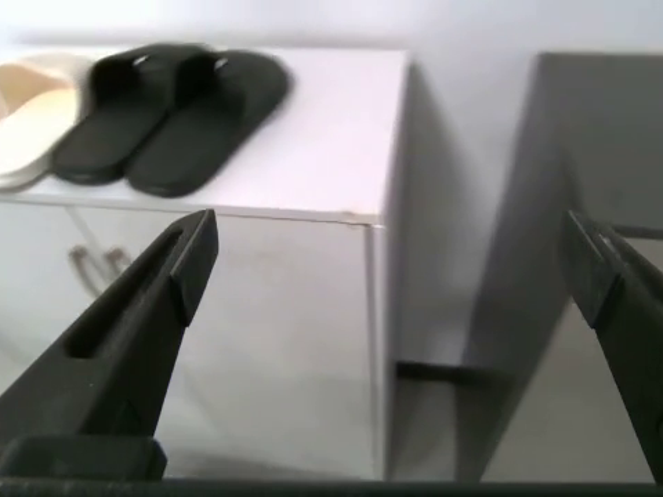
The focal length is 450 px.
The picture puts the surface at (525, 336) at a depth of 46.1 cm.
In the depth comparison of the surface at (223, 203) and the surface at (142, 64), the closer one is the surface at (223, 203).
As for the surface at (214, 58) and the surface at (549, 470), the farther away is the surface at (549, 470).
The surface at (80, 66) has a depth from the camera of 48.5 cm.
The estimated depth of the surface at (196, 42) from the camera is 54.5 cm.
